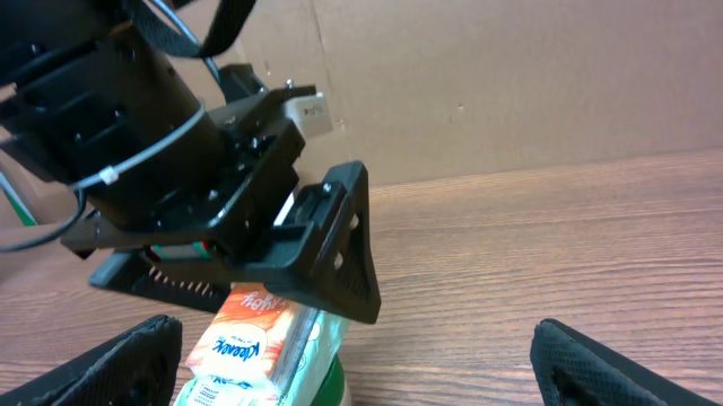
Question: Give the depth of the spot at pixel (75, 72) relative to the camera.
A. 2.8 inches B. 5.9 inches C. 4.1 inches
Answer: C

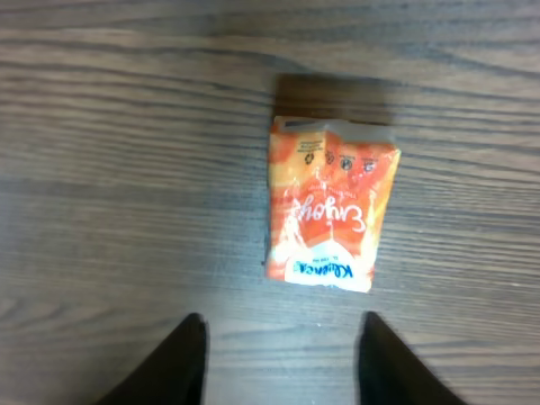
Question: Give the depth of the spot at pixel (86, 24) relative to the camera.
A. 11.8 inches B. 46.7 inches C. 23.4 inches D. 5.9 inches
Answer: D

